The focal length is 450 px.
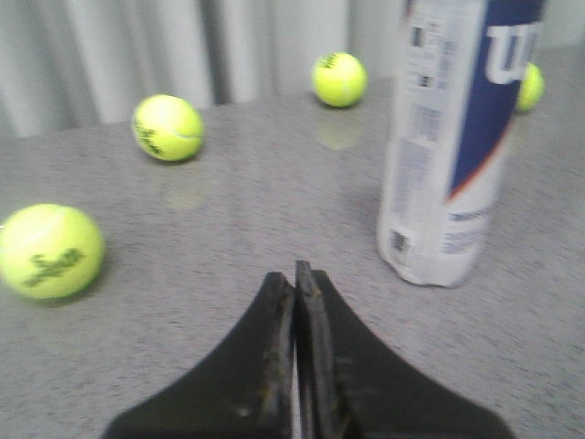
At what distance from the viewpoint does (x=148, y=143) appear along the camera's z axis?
459 mm

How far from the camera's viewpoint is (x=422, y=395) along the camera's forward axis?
65mm

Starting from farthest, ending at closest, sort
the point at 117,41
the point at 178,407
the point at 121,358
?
the point at 117,41 > the point at 121,358 > the point at 178,407

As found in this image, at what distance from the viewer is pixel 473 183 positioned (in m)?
0.269

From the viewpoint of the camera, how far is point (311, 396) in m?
0.088

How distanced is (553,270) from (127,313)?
316 millimetres

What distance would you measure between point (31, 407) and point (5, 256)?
0.098 m

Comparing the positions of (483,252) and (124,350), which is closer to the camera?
(124,350)

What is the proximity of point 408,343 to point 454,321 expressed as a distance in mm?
39

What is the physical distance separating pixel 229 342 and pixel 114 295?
11.20 inches

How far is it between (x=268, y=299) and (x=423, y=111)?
0.184m

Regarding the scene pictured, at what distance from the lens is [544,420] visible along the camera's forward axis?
251 mm

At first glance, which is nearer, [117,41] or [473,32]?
[473,32]

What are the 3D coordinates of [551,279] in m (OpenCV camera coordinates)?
(0.190, 0.059, 0.333)

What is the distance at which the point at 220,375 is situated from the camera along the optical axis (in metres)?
0.071

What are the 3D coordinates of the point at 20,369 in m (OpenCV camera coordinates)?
(-0.174, 0.108, 0.288)

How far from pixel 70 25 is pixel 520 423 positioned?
55.5 cm

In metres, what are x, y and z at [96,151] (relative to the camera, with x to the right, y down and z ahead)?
(-0.225, -0.055, 0.515)

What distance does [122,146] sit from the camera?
52.4 cm

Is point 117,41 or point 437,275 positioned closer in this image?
point 437,275

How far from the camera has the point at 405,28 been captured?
240 millimetres

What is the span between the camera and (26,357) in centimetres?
29.5

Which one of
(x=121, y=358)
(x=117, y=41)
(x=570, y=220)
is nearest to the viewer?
(x=121, y=358)
